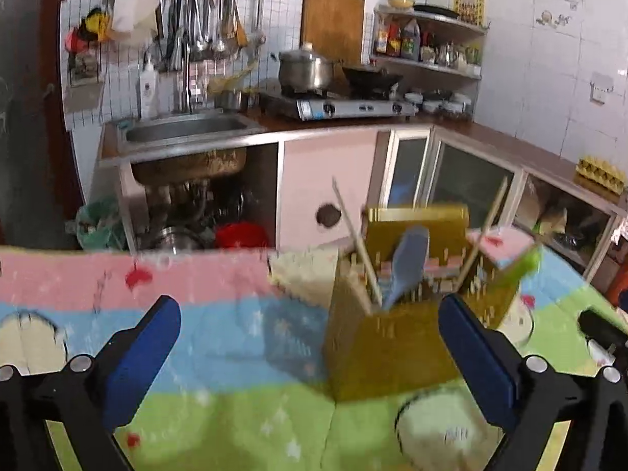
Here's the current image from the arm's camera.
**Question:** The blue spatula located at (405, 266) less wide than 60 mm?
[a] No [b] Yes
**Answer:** b

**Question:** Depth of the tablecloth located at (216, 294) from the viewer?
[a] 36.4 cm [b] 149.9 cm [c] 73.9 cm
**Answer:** a

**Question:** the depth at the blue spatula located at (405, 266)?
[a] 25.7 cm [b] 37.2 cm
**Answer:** a

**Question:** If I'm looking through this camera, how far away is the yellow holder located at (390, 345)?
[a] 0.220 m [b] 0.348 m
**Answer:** a

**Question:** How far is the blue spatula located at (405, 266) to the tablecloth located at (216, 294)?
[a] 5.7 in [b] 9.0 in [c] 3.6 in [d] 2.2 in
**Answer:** b

